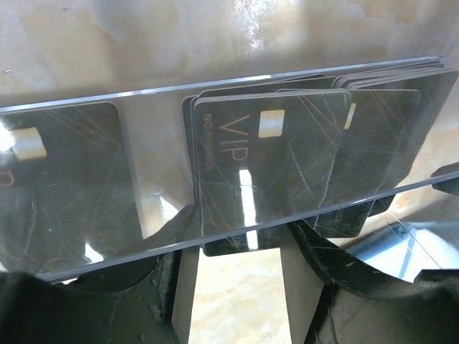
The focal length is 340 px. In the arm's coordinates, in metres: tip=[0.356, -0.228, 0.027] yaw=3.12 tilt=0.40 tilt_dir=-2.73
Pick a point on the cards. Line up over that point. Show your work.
Cards: at (268, 164)
Going straight down, the gripper lands at: (228, 196)
Gap right in the picture ~ 0.010 m
Gap up in the picture ~ 0.028 m
Picture right, in the arm's axes = (cos(yaw), sin(yaw)) = (cos(3.12), sin(3.12)) = (-1.000, 0.022)
Picture up, in the arm's axes = (-sin(yaw), cos(yaw)) = (-0.022, -1.000)
Move = gap right * picture right + gap up * picture up = 0.010 * (-1.000, 0.022) + 0.028 * (-0.022, -1.000) = (-0.011, -0.028) m
New position = tip + move = (0.356, -0.228) + (-0.011, -0.028) = (0.345, -0.256) m
Distance to move = sqrt((-0.011)**2 + (-0.028)**2) = 0.030 m
Lined up to begin with (within 0.02 m)? 0.030 >= 0.02, so no
